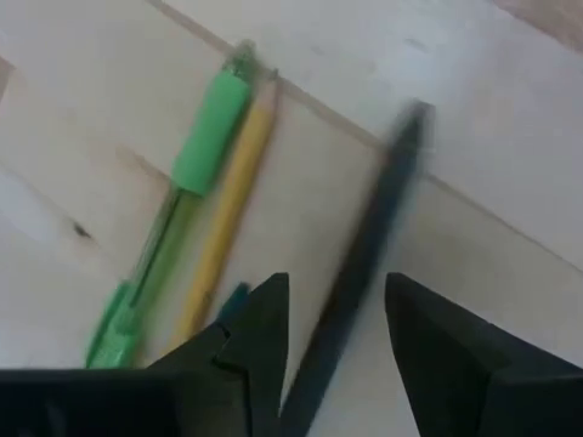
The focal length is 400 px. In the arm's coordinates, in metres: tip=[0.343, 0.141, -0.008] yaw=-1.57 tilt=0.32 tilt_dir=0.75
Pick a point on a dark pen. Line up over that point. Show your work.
Dark pen: at (355, 273)
Where the gripper would land: (342, 282)
Gap right in the picture ≈ 0.003 m
Gap up in the picture ≈ 0.003 m
Picture right, in the arm's axes = (cos(yaw), sin(yaw)) = (cos(-1.57), sin(-1.57)) = (0.001, -1.000)
Picture up, in the arm's axes = (-sin(yaw), cos(yaw)) = (1.000, 0.001)
Move = gap right × picture right + gap up × picture up = 0.003 × (0.001, -1.000) + 0.003 × (1.000, 0.001) = (0.003, -0.003) m
New position = tip + move = (0.343, 0.141) + (0.003, -0.003) = (0.346, 0.138) m
Distance to move = √(0.003² + (-0.003)²) = 0.004 m
Lined up to begin with (within 0.02 m)? 0.004 < 0.02, so yes
